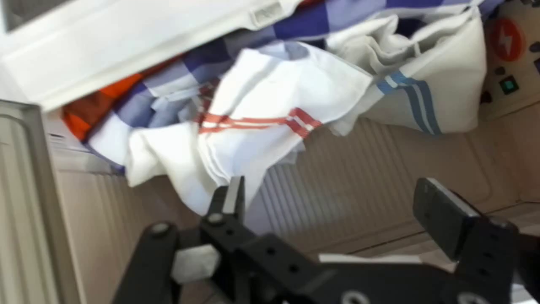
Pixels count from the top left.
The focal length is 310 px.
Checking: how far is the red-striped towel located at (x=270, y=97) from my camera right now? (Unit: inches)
The red-striped towel located at (x=270, y=97) sits about 11.8in away.
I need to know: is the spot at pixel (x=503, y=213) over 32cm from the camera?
yes
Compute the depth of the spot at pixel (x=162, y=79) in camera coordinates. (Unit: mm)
The depth is 276mm.
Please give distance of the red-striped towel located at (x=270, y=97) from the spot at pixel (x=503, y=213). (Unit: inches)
It comes to 14.2in.
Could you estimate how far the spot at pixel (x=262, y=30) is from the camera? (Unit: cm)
25.9cm.
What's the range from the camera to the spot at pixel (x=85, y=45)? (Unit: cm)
The depth is 21.2cm.
